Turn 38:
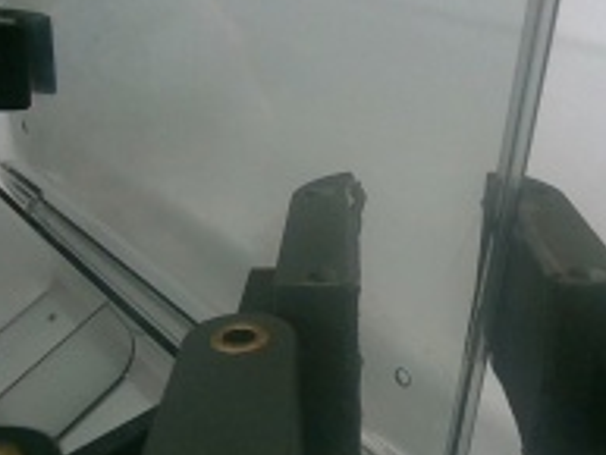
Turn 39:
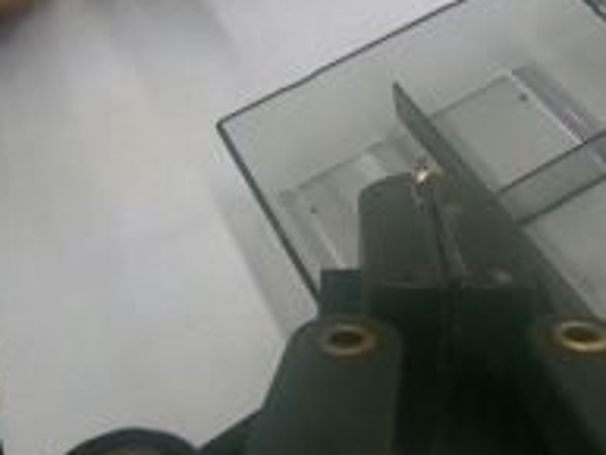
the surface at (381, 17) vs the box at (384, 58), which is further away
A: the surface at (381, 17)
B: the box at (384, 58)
A
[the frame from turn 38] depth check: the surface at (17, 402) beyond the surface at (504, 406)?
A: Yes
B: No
A
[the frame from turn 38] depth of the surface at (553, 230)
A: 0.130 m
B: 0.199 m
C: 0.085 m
C
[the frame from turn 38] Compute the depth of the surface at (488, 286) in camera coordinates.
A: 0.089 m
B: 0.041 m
A
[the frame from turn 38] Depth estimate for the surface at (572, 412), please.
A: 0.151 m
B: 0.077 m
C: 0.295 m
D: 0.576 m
B
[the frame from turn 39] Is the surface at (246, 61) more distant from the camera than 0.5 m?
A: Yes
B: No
B
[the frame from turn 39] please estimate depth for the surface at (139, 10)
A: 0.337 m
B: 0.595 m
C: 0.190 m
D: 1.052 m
A
